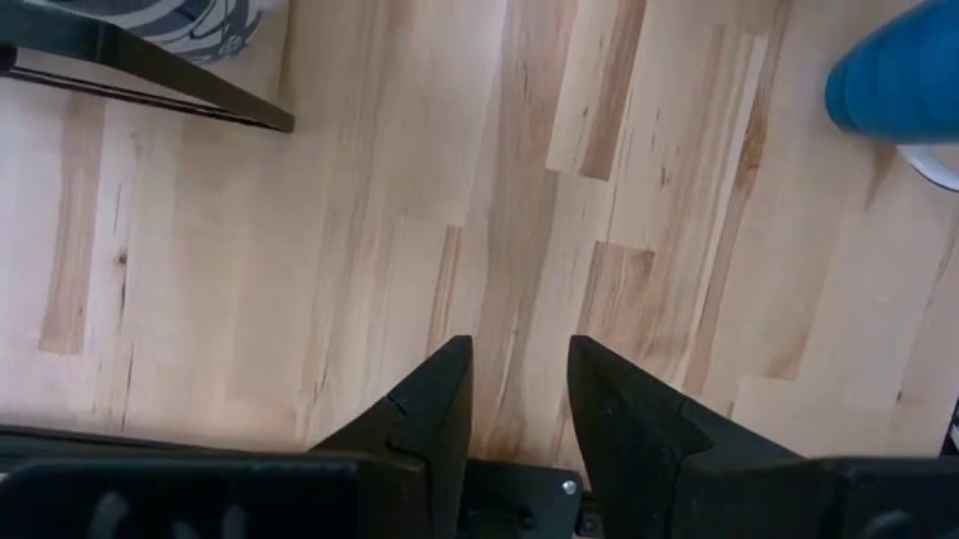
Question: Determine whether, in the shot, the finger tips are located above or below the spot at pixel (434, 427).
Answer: above

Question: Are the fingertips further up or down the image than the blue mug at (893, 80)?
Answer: down

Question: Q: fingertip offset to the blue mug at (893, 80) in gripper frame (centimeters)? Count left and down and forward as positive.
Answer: -22, -7, 20

